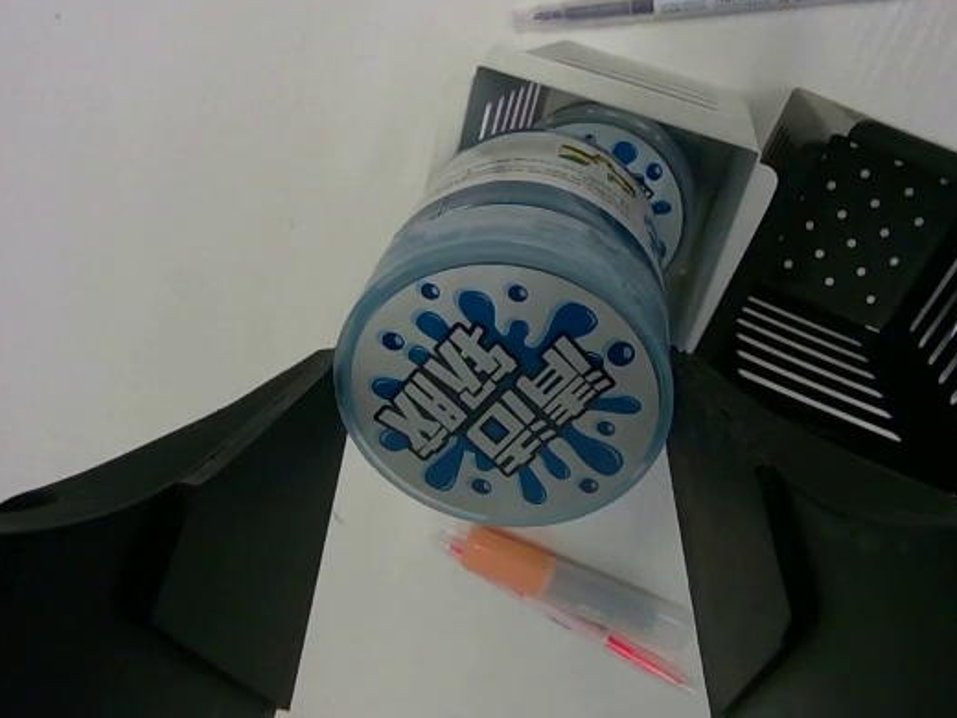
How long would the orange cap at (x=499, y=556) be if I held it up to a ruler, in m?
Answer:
about 0.05m
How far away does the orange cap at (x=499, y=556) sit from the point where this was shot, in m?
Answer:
about 0.35m
